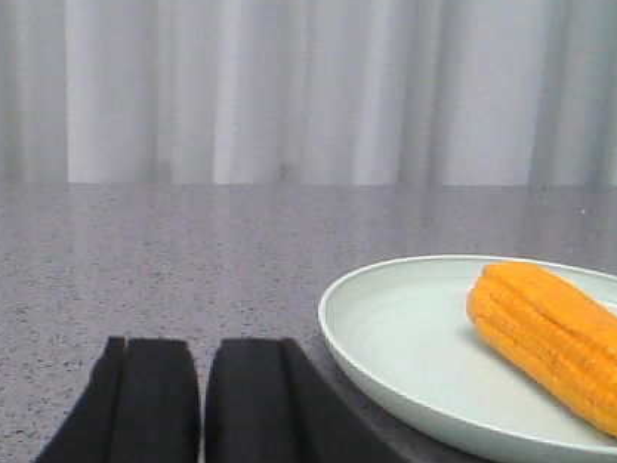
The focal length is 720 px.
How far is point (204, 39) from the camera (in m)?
0.697
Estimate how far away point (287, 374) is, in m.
0.104
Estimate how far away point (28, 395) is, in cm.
33.1
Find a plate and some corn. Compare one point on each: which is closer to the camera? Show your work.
Plate: at (397, 340), depth ≈ 37.6 cm
Corn: at (577, 349), depth ≈ 30.4 cm
Comparison: 30.4 < 37.6
Closer: corn
